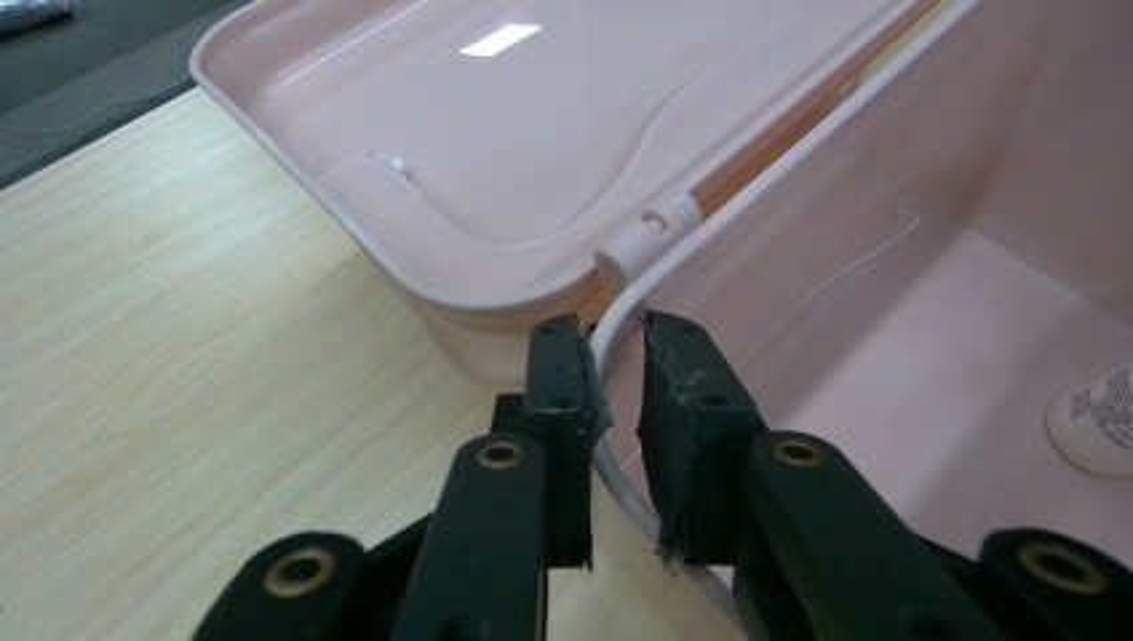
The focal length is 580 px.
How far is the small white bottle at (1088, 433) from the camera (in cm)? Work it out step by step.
Actual span ~ 3.0 cm
Edge pixels: (1088, 383), (1088, 471)
Span in pixels = 471 - 383 = 88 px
Distance from the camera = focal length * actual span / span in pixels = 580 * 3.0 / 88 = 19.8 cm
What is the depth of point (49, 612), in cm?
19.9
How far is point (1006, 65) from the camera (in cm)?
17.6
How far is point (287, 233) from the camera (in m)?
0.273
